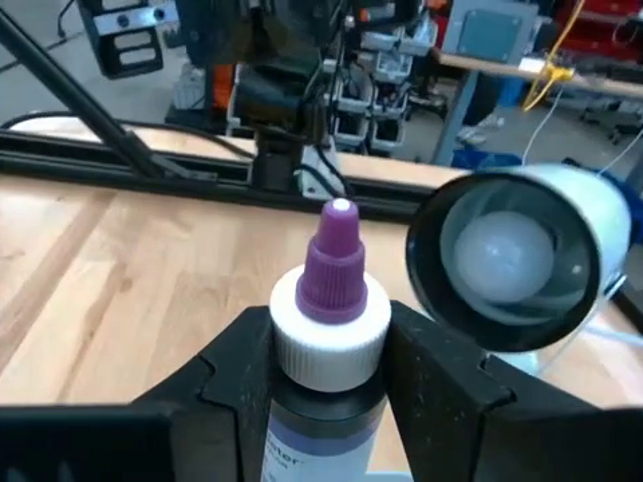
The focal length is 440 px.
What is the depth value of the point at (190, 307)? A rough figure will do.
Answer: about 0.35 meters
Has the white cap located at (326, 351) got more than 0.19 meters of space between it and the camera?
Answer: no
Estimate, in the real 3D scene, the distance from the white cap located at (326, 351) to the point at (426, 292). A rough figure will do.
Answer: about 0.22 meters
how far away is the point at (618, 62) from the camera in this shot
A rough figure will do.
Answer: about 2.33 meters
